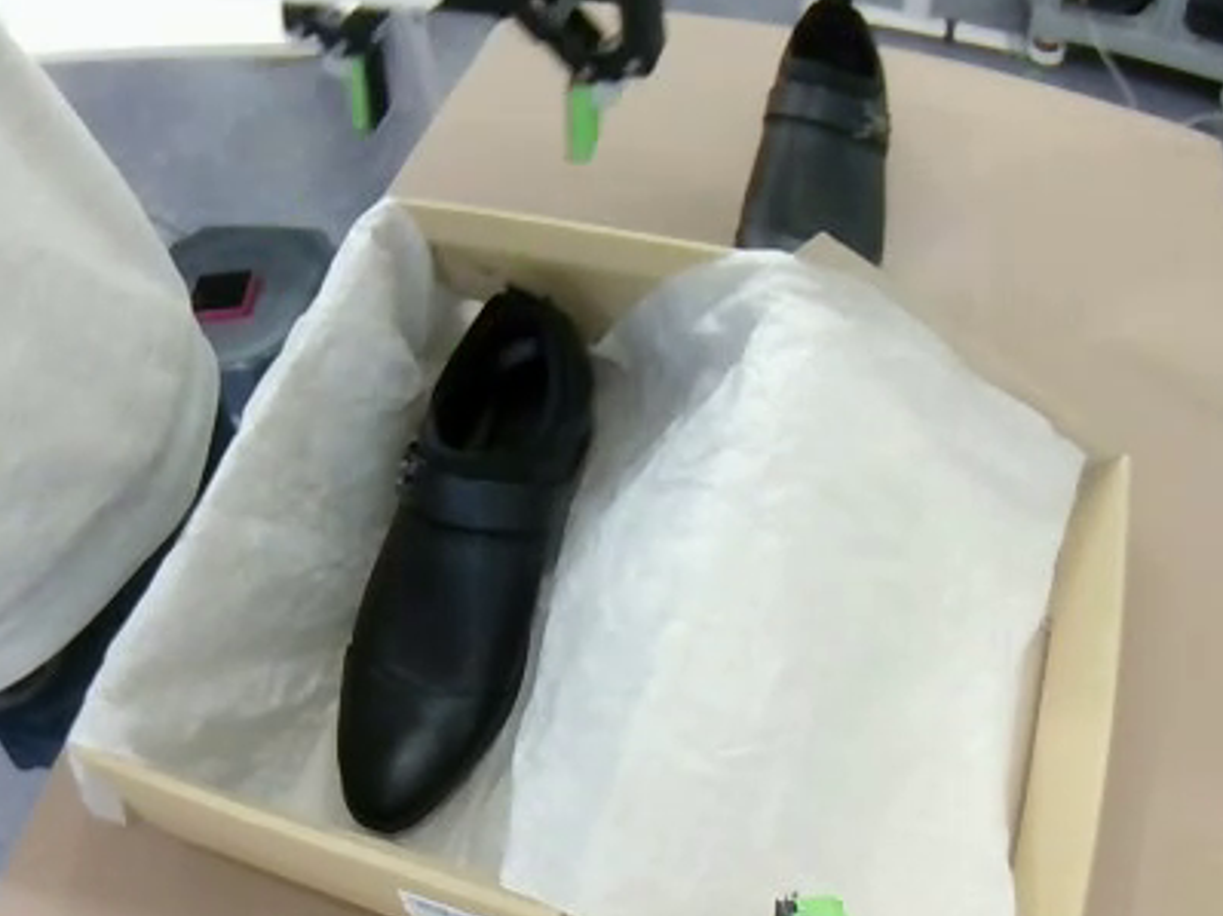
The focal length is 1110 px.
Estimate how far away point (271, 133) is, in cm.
222.2
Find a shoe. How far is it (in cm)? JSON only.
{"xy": [433, 672], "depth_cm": 50.4}
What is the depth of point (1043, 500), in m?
0.518
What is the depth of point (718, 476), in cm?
44.9
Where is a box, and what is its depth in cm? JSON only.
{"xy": [596, 274], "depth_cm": 55.7}
